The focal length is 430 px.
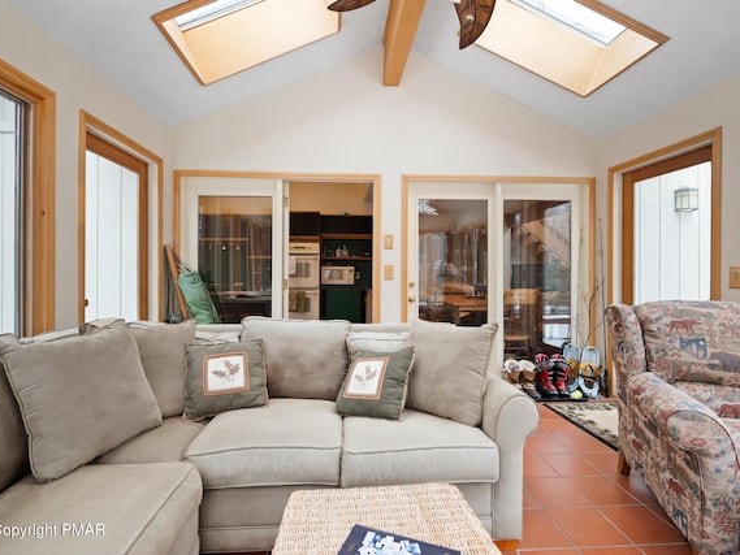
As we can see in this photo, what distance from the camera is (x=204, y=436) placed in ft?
5.83

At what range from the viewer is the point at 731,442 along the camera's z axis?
1607mm

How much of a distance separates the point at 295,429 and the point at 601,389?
10.7ft

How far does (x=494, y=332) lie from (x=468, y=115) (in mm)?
2584

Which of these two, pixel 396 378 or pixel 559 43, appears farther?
pixel 559 43

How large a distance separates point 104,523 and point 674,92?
3.97 metres

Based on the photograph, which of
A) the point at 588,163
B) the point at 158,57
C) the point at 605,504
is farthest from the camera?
the point at 588,163

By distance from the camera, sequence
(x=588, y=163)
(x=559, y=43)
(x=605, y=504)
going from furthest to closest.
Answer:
1. (x=588, y=163)
2. (x=559, y=43)
3. (x=605, y=504)

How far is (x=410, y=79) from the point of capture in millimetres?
3974

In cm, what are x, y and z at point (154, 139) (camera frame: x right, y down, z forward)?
(-176, -112, 345)

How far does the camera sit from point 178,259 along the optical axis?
3787mm

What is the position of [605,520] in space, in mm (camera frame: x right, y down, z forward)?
(1086, 1124, 2034)

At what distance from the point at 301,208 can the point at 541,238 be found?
3500 mm

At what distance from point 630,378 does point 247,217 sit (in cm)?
320

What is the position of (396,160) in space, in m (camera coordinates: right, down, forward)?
(0.23, -1.07, 3.96)

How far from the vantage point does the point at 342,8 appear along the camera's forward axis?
2.03 metres

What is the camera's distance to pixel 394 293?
3.99m

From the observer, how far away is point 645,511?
2113mm

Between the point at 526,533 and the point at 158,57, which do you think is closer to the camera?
the point at 526,533

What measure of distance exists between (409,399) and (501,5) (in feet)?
9.99

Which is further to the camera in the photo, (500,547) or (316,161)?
(316,161)

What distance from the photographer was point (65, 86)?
232 centimetres

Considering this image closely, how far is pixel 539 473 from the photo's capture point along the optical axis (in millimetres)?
2481
